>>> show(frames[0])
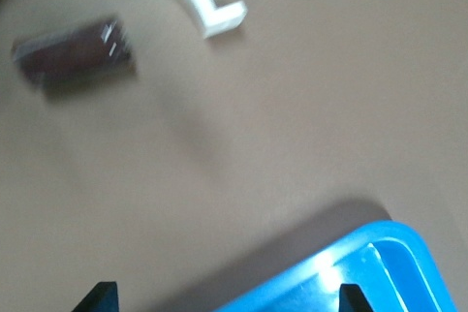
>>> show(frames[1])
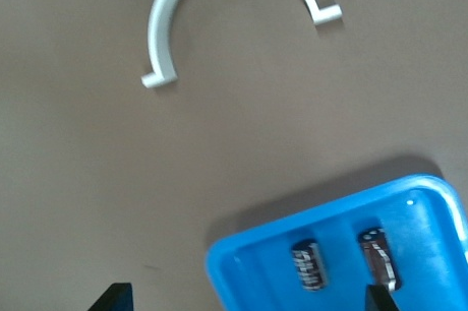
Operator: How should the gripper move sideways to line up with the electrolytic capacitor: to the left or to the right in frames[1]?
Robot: right
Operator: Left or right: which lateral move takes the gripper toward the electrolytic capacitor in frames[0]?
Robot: left
